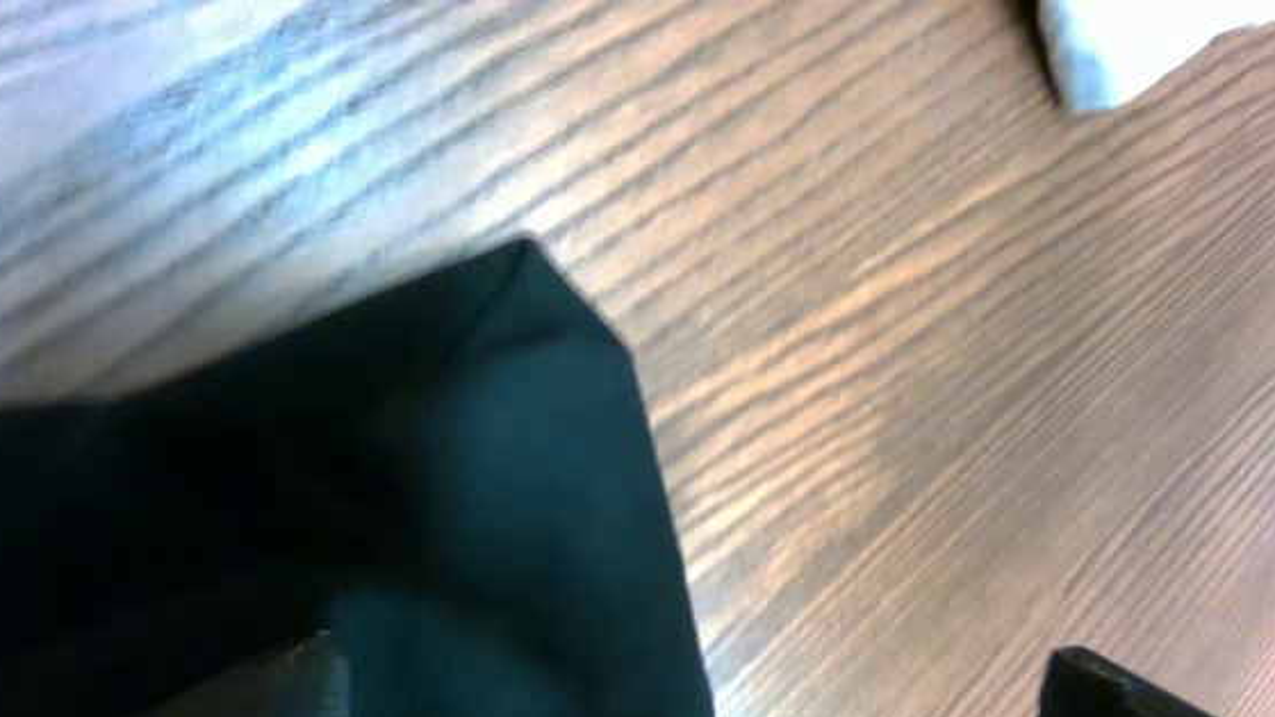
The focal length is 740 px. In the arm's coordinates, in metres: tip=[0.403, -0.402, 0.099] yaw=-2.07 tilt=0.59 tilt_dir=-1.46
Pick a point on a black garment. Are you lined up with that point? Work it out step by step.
Black garment: at (383, 485)
Going straight down, the gripper lands at: (506, 507)
Offset right in the image ≈ -0.027 m
Offset up in the image ≈ 0.008 m
Image right, in the arm's axes = (cos(yaw), sin(yaw)) = (cos(-2.07), sin(-2.07)) = (-0.479, -0.878)
Image up, in the arm's axes = (-sin(yaw), cos(yaw)) = (0.878, -0.479)
Move = offset right × image right + offset up × image up = -0.027 × (-0.479, -0.878) + 0.008 × (0.878, -0.479) = (0.020, 0.020) m
New position = tip + move = (0.403, -0.402) + (0.020, 0.020) = (0.423, -0.382) m
Distance to move = √(0.020² + 0.020²) = 0.028 m
Lined up (within 0.02 m)? 0.028 ≥ 0.02, so no
